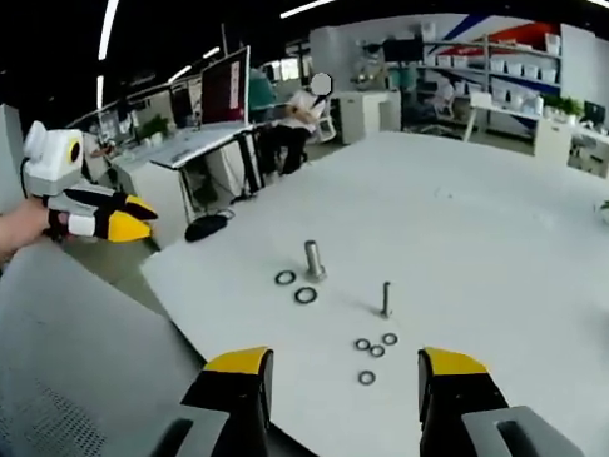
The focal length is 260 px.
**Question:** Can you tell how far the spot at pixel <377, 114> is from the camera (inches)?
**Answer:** 133.7 in

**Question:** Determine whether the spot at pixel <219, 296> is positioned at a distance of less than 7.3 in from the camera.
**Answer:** no

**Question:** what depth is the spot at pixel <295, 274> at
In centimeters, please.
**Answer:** 42.3 cm

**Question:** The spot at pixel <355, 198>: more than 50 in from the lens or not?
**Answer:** no

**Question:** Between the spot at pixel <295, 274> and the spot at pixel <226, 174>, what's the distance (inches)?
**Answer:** 81.0 in

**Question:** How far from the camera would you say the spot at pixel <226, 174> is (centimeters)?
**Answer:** 227.9 cm

